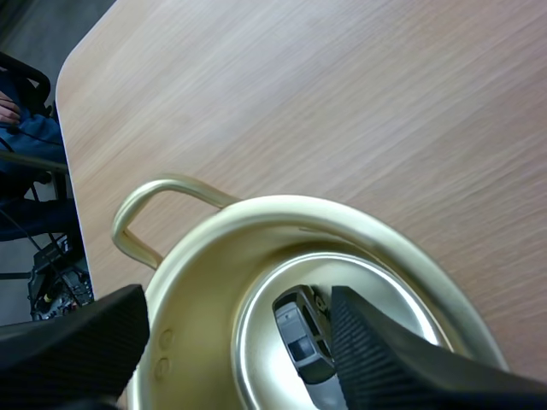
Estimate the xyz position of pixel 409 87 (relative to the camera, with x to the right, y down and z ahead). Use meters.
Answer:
(0.072, -0.065, 0.175)

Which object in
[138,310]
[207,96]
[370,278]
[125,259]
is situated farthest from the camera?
[125,259]

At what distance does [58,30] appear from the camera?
1535mm

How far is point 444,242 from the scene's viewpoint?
0.163 m

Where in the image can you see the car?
(299, 333)

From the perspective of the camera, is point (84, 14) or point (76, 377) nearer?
point (76, 377)

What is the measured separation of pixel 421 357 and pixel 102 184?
304 millimetres

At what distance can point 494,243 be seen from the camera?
15.1 cm

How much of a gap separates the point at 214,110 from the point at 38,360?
204 mm

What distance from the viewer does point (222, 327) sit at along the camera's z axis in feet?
0.621

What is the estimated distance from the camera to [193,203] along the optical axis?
24.3 centimetres

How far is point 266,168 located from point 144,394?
14.0cm

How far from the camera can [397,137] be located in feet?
0.580

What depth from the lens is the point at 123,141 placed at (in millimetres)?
293

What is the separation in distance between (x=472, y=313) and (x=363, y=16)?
17.2 cm

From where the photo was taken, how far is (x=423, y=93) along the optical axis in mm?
172

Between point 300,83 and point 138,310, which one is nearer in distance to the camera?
point 138,310

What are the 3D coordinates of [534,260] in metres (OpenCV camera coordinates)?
(0.113, 0.023, 0.143)
